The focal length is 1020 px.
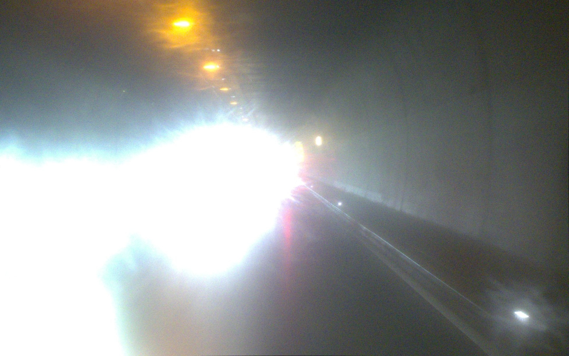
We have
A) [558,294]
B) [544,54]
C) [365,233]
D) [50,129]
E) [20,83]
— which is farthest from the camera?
[20,83]

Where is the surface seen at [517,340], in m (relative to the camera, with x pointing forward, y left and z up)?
(8.52, -1.97, -1.38)

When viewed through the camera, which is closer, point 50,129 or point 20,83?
point 50,129

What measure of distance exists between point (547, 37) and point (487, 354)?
5431 mm

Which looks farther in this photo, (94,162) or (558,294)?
(94,162)

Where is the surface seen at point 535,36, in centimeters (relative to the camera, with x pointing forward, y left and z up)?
(1374, -342, 185)

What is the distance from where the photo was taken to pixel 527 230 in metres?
13.5

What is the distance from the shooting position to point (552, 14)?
1245 cm

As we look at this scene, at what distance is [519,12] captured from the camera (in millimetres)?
14164

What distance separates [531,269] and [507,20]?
3.85 m

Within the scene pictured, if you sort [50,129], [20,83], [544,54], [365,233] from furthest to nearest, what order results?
[20,83] → [365,233] → [50,129] → [544,54]

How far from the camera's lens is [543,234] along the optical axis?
1344 cm

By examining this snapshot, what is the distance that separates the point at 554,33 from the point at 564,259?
274 cm

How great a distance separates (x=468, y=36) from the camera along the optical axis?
58.3ft

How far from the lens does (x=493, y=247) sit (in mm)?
15632

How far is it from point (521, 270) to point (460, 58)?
6.95 m

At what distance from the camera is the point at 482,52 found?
55.9 ft

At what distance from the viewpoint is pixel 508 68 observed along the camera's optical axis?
15.3 metres

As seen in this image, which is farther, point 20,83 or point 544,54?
point 20,83

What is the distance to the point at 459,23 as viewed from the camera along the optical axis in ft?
59.9

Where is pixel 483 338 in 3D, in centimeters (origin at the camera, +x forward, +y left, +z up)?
(893, -176, -143)

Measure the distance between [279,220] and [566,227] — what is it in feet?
80.0

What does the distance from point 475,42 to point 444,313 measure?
7847 millimetres
